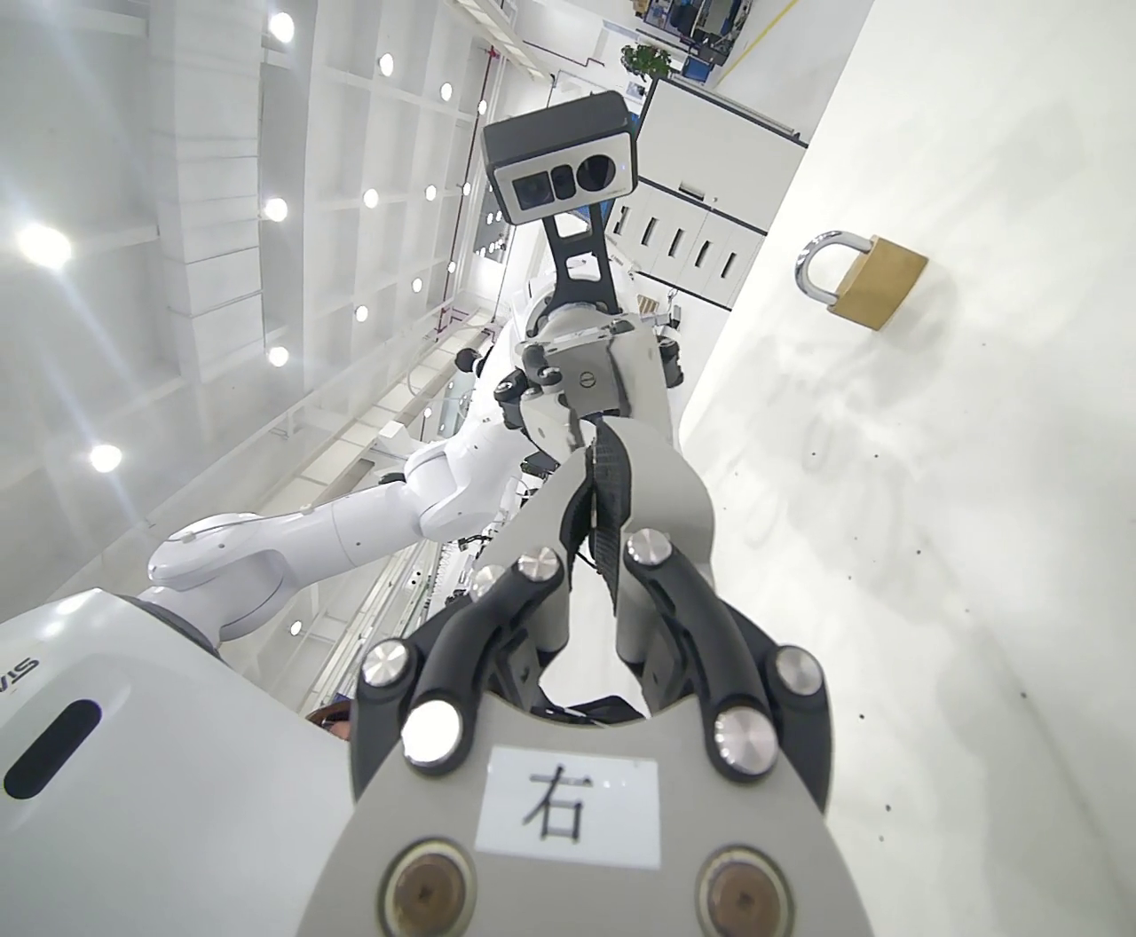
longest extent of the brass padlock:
2.5 in
